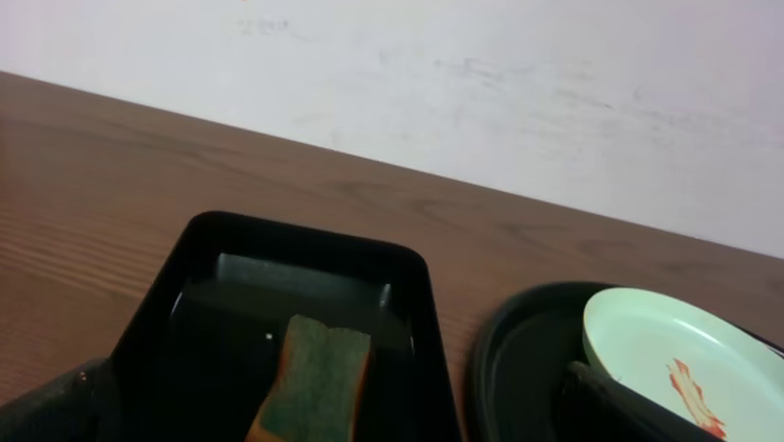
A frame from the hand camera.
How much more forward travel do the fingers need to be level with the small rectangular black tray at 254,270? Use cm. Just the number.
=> 24
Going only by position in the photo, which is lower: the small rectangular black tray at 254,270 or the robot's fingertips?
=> The robot's fingertips
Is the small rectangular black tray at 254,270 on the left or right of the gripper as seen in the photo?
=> left
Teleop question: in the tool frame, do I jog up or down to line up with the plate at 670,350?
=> down
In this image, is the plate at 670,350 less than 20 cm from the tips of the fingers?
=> Nope
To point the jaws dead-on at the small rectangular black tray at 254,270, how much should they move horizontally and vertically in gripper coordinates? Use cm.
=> left: 7; down: 12
